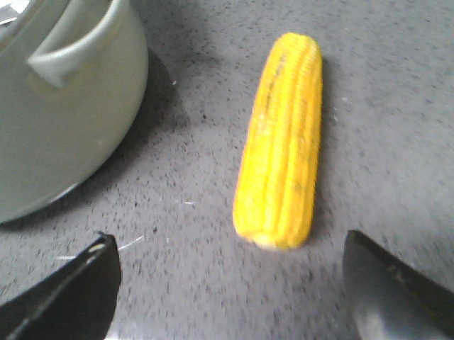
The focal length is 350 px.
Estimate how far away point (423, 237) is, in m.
0.226
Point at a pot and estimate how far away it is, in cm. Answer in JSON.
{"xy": [74, 59], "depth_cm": 18.1}
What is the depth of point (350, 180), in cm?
25.0
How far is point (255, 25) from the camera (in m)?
0.329
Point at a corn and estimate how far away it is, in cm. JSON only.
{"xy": [273, 205], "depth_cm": 20.3}
